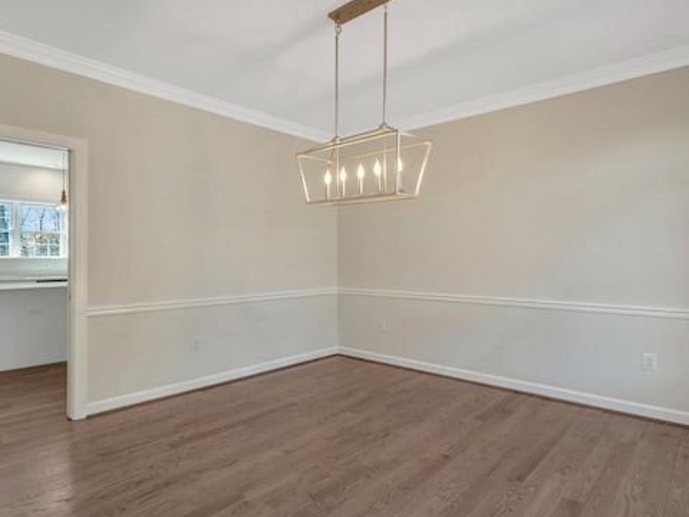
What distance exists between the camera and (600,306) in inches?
136

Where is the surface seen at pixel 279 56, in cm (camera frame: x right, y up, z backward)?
(-50, 154, -326)

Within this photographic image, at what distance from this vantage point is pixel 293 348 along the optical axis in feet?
16.3

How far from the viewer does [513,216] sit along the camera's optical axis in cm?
396

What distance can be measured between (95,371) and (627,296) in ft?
14.4

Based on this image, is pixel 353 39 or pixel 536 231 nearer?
pixel 353 39

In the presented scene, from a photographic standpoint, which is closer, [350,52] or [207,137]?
[350,52]

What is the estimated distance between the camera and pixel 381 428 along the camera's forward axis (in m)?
3.12

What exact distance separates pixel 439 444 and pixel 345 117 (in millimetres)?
3485

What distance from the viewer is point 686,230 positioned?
3.07 m

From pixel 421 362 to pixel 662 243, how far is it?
252cm

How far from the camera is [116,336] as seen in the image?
3.56 metres

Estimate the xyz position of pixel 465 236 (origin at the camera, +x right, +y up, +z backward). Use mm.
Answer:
(1261, 226, -4297)

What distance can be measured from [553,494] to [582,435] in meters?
0.93

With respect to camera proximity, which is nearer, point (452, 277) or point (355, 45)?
point (355, 45)

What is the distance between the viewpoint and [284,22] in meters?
2.79

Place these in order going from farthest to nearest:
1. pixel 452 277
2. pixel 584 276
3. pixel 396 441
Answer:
pixel 452 277
pixel 584 276
pixel 396 441

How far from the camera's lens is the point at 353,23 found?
111 inches

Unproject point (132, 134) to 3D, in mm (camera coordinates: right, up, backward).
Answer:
(-1804, 1057, -3656)

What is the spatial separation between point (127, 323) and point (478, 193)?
3.49m

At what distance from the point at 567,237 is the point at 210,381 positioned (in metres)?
3.64

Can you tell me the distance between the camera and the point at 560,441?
2.86 metres

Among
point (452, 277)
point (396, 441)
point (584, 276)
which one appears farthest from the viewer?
point (452, 277)
